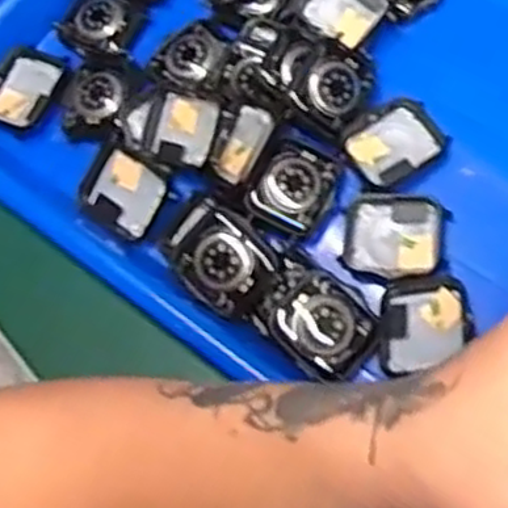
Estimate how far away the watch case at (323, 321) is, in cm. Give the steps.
Endpoints: (270, 290), (366, 357)
True size ≈ 4.9 cm
Apparent size = √((366 − 270)² + (357 − 290)²) = 117 px
Focal length ≈ 830 px
Distance from the camera = focal length × true size ÷ apparent size = 830 × 4.9 ÷ 117 = 34.8 cm
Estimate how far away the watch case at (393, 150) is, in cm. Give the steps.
Endpoints: (356, 171), (428, 114)
True size ≈ 4.3 cm
Apparent size = √((428 − 356)² + (171 − 114)²) = 92 px
Distance from the camera = focal length × true size ÷ apparent size = 830 × 4.3 ÷ 92 = 38.8 cm
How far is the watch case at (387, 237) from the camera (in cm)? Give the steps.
Endpoints: (343, 238), (443, 237)
True size ≈ 4.4 cm
Apparent size = √((443 − 343)² + (238 − 237)²) = 100 px
Distance from the camera = focal length × true size ÷ apparent size = 830 × 4.4 ÷ 100 = 36.5 cm
